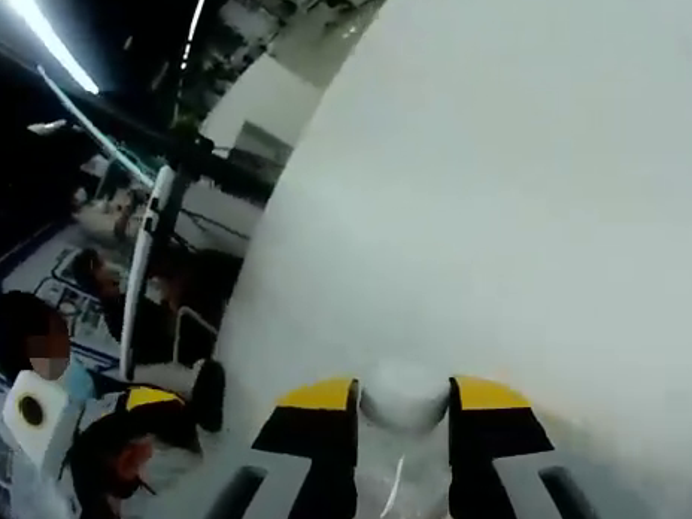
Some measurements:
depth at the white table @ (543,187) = 6 inches
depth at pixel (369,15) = 106 inches
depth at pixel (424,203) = 8 inches
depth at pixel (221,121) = 72 inches
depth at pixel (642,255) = 4 inches
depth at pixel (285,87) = 64 inches
